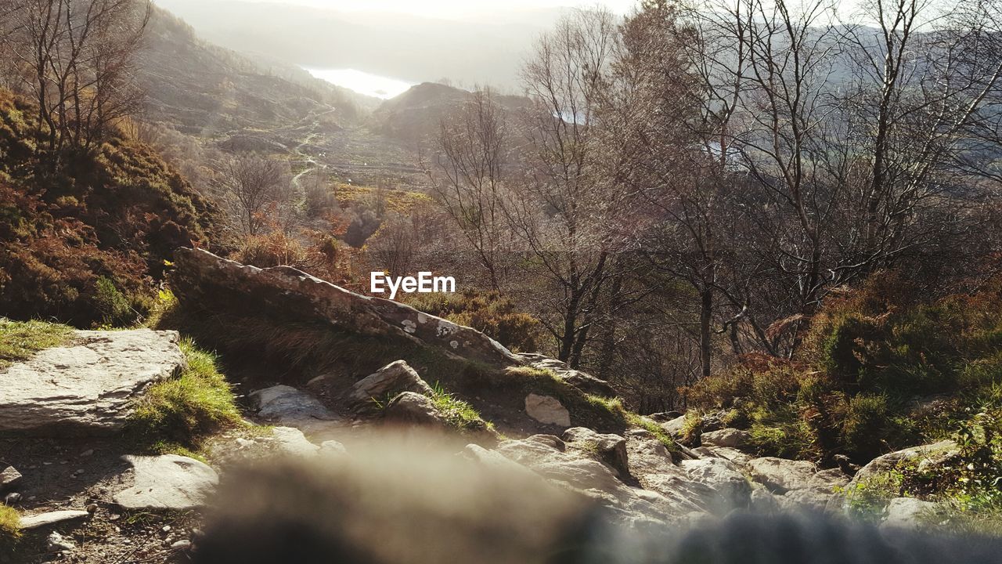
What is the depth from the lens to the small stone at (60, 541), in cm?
228.3
